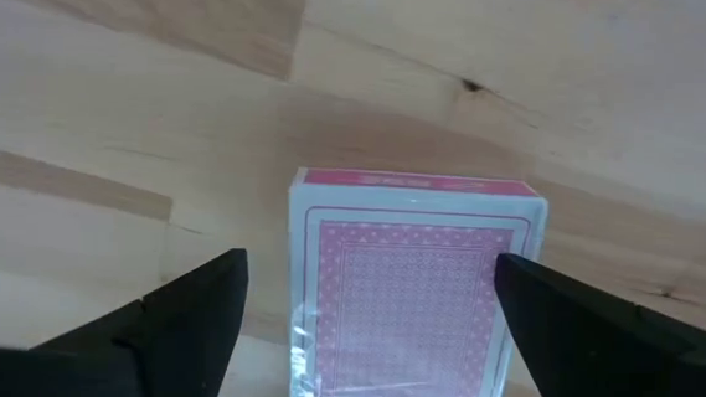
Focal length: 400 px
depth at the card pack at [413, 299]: 11cm
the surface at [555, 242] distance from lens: 13cm
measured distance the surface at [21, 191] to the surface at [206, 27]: 8cm
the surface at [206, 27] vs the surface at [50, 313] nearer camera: the surface at [206, 27]
